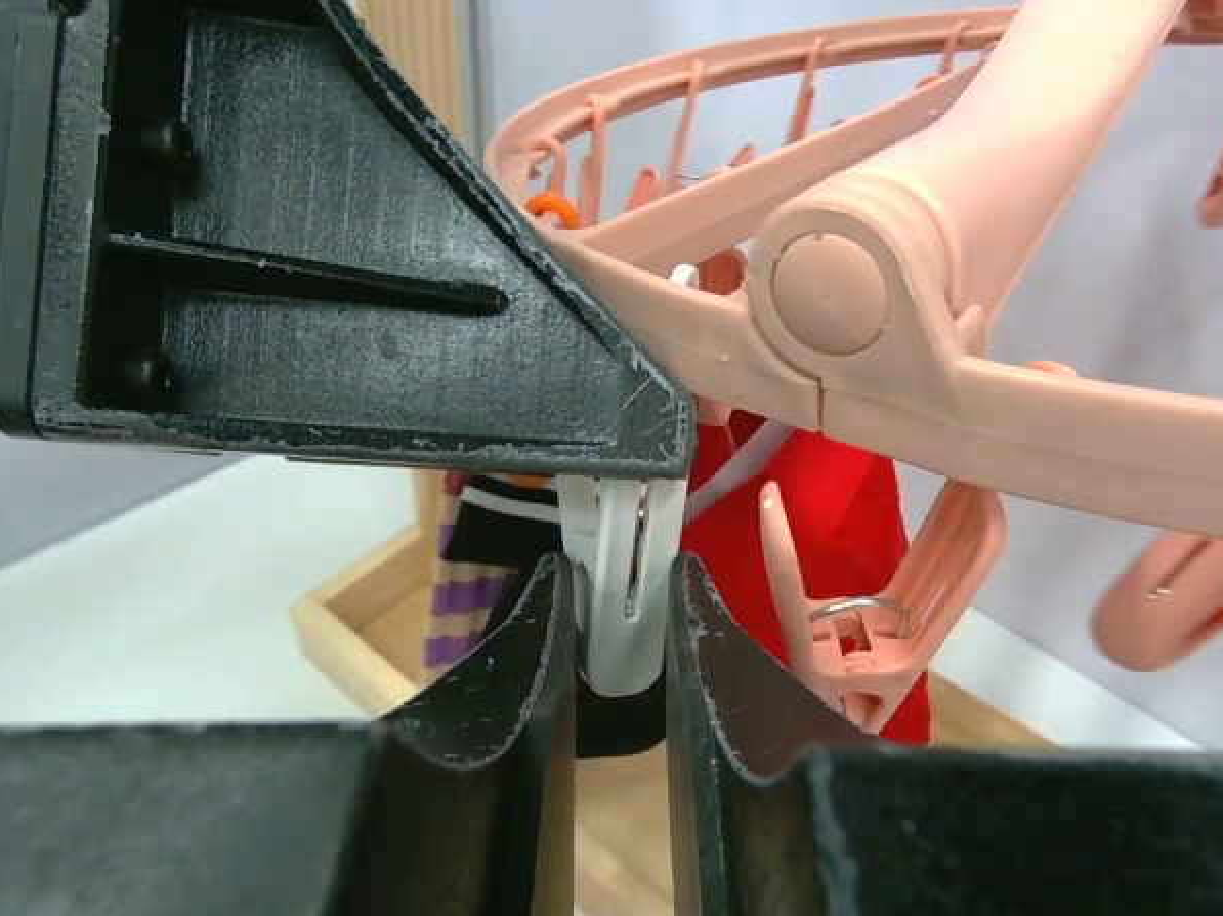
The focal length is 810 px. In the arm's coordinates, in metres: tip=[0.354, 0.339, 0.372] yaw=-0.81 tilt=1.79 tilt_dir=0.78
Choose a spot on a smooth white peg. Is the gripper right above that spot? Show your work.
Smooth white peg: pixel (609, 511)
Spot straight below the gripper: (629, 574)
Error right in the picture ≈ -0.005 m
Error up in the picture ≈ -0.015 m (measured in the arm's xy plane; from this camera angle, the point appears above the landing spot)
Picture right, in the arm's axes = (cos(yaw), sin(yaw)) = (cos(-0.81), sin(-0.81)) = (0.689, -0.724)
Picture up, in the arm's axes = (-sin(yaw), cos(yaw)) = (0.724, 0.689)
Move = error right × picture right + error up × picture up = -0.005 × (0.689, -0.724) + (-0.015) × (0.724, 0.689) = (-0.014, -0.007) m
Target = tip + move = (0.354, 0.339) + (-0.014, -0.007) = (0.340, 0.332) m
Length of the move = √((-0.014)² + (-0.007)²) = 0.016 m
Lined up (within 0.02 m)? 0.016 < 0.02, so yes
